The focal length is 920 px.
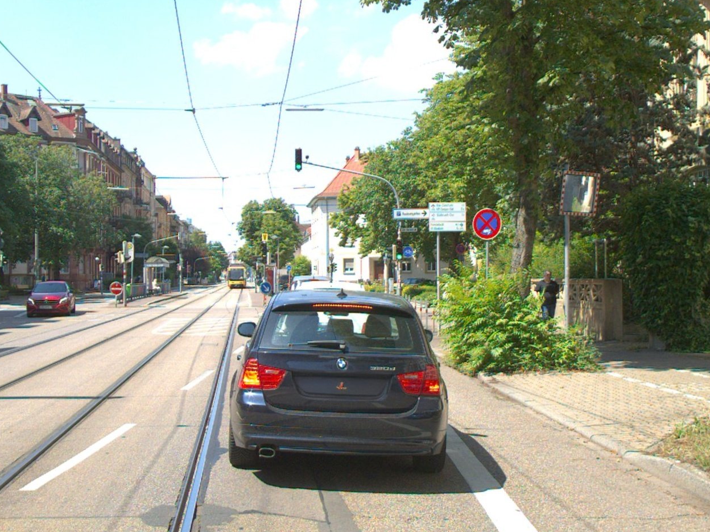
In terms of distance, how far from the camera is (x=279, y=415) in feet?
21.7

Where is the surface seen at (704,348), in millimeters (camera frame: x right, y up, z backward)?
(6848, -1540, -18327)

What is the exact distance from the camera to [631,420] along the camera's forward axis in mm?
10475

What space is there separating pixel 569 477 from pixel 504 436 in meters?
2.08

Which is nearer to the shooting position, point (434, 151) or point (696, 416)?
point (696, 416)

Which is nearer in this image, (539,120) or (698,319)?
(698,319)

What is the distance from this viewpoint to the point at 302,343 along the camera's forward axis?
6.85 m

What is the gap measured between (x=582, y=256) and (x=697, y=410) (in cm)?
1539

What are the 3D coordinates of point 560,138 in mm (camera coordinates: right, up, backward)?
(4256, 2520, -19347)

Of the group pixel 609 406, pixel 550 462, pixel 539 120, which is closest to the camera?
pixel 550 462

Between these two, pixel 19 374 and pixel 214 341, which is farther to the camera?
pixel 214 341

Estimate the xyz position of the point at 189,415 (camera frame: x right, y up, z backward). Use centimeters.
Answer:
(-186, -159, -1017)

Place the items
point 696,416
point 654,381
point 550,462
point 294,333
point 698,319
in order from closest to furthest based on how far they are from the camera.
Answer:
point 294,333, point 550,462, point 696,416, point 654,381, point 698,319

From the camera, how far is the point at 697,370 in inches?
588

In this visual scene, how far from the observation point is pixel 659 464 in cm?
806

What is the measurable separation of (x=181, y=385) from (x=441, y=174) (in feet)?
116

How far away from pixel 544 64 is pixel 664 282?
5367mm

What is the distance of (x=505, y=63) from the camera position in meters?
16.1

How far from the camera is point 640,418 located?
10619 millimetres

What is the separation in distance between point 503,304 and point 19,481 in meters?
11.2

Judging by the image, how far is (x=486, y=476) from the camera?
24.3 ft

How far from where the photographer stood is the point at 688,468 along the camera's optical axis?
24.6 ft

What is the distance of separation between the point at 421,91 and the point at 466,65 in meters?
32.2
